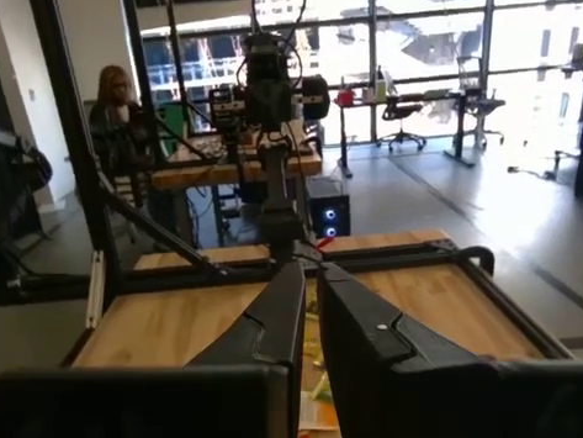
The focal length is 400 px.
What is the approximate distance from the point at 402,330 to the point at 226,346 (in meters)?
0.03

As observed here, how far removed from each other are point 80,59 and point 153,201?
251.1 cm

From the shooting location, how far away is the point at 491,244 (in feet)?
8.78

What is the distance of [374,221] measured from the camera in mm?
3089

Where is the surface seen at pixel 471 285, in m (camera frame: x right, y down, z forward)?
(0.344, 0.127, 0.777)

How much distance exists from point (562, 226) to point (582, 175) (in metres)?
0.69

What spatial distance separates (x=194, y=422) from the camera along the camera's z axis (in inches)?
1.34

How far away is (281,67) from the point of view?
59.3 centimetres

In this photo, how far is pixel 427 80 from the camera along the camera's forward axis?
4458 millimetres

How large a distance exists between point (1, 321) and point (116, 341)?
220.7cm

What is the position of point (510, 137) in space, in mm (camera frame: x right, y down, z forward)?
(2473, -920, 4573)

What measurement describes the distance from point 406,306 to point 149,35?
3.59m

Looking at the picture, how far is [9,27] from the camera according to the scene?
10.142ft

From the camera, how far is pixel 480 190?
11.956ft

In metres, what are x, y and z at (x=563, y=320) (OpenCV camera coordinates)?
(1.290, 0.479, 1.931)

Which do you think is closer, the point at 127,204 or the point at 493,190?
the point at 127,204

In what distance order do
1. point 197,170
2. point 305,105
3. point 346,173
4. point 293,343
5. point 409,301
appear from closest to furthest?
1. point 293,343
2. point 305,105
3. point 409,301
4. point 197,170
5. point 346,173

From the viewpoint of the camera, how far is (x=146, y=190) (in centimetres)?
187.3

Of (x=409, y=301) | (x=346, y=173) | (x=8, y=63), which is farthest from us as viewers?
(x=346, y=173)

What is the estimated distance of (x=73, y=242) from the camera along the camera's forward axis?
3281mm

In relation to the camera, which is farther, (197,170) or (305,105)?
(197,170)

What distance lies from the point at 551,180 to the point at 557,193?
0.33m

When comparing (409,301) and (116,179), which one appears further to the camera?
(116,179)
